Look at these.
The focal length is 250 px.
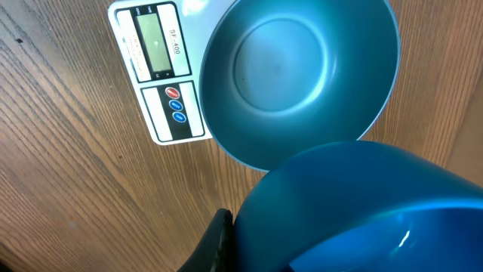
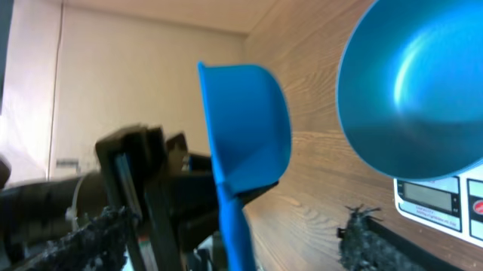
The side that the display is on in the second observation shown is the right.
